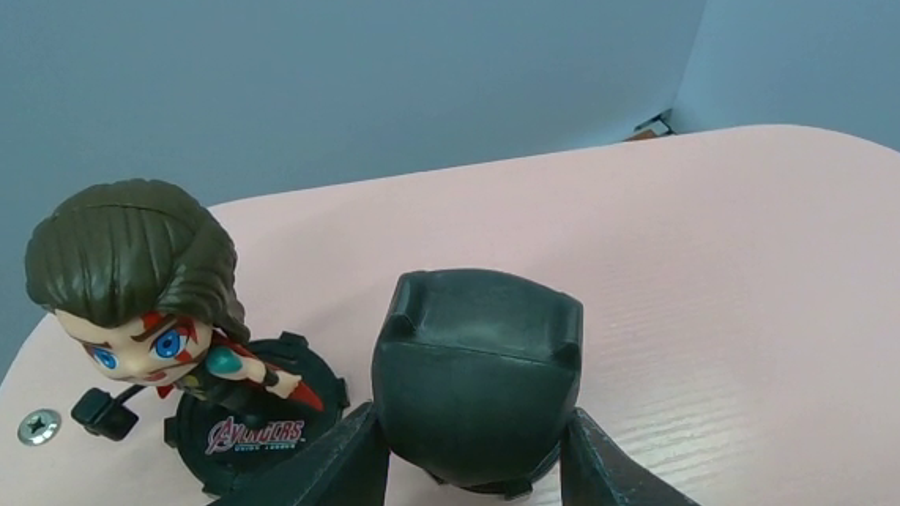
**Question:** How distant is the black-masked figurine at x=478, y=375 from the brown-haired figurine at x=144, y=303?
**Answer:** approx. 74mm

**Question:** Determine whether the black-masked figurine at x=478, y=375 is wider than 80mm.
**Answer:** no

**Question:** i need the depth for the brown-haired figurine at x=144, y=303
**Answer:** approx. 130mm

